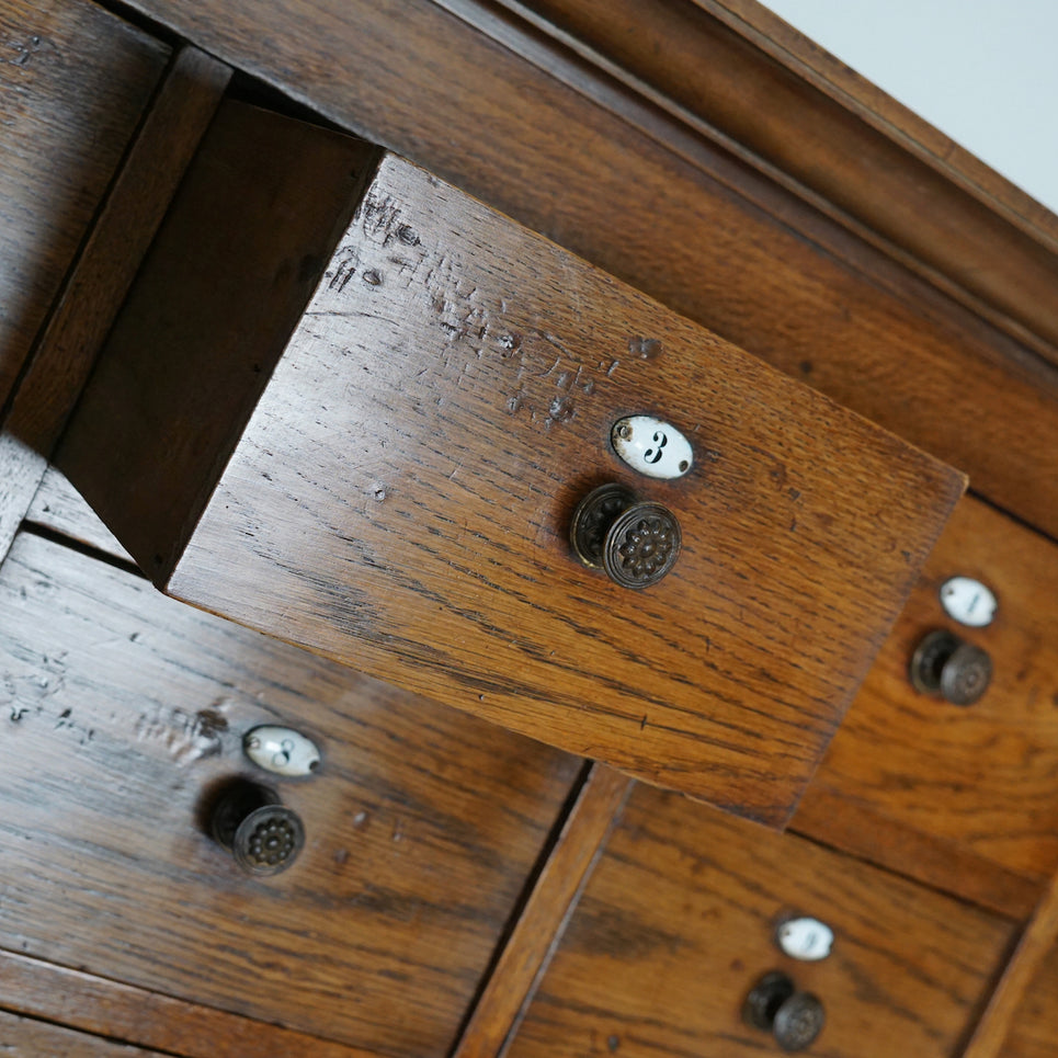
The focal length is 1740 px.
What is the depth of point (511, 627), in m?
0.464
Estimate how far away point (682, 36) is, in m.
0.520
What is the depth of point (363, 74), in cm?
51.4
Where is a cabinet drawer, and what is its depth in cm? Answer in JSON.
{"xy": [470, 455], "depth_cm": 44.8}
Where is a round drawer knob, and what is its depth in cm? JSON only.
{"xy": [625, 536], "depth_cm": 45.9}
